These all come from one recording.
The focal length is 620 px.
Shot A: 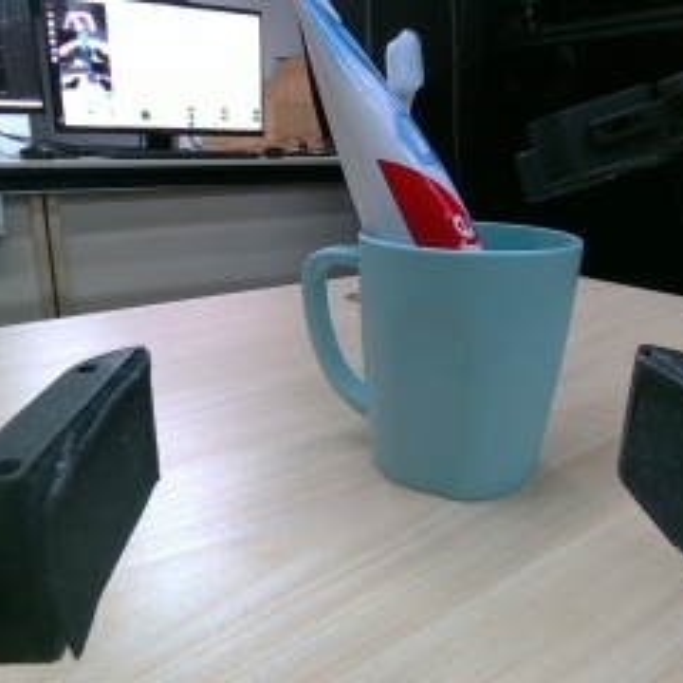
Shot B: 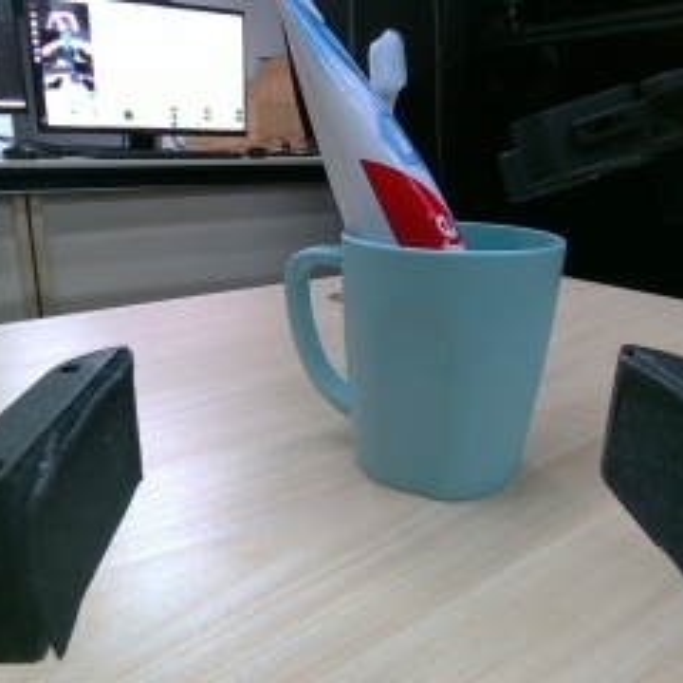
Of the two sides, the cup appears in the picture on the right.
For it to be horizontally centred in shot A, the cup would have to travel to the left.
